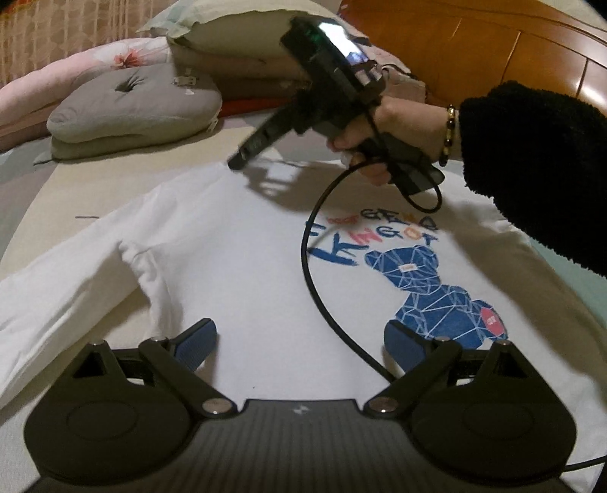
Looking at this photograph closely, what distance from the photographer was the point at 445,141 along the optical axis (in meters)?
0.201

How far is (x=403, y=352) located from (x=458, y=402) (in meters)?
0.057

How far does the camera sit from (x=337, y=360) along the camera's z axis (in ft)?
0.493

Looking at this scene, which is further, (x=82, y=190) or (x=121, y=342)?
(x=82, y=190)

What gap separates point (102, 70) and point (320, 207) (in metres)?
0.592

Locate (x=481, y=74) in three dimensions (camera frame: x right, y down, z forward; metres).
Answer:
(0.601, -0.603, 0.646)

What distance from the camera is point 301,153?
37.2cm

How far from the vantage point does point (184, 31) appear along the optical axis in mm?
323

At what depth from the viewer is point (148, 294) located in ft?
0.441

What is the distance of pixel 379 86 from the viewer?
195 mm

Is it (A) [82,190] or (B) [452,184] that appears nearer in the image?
(A) [82,190]

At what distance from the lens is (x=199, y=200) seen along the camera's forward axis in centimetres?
25.4

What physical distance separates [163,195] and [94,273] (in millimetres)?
144

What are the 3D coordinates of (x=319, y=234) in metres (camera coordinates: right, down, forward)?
(0.015, -0.018, 0.235)

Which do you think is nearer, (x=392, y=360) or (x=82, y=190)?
(x=392, y=360)

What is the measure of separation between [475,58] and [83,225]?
1119 millimetres

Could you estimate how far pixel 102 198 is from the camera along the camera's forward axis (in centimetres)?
24.7

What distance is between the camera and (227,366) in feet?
0.457

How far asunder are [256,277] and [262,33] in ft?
1.694

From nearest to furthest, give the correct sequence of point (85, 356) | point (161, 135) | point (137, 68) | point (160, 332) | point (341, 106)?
point (85, 356) < point (160, 332) < point (341, 106) < point (161, 135) < point (137, 68)

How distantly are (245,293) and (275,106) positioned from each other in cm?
54.0

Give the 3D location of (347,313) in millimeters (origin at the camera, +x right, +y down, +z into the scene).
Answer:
(30, 37, 176)

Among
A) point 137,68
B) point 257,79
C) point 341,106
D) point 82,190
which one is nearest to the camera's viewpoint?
point 341,106
